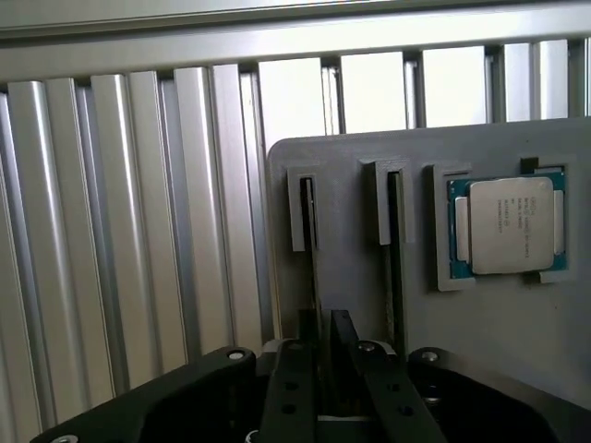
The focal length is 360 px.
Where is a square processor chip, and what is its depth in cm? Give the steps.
Pixel: (505, 221)
Endpoints: (450, 229), (562, 221)
Span in pixels = sqrt((562 - 450)^2 + (229 - 221)^2) = 112 px
Real span ≈ 5.1 cm
Distance from the camera = focal length * real span / span in pixels = 360 * 5.1 / 112 = 16.4 cm
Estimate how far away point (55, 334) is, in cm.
18.6
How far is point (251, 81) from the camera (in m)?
0.179
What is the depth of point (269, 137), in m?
0.179
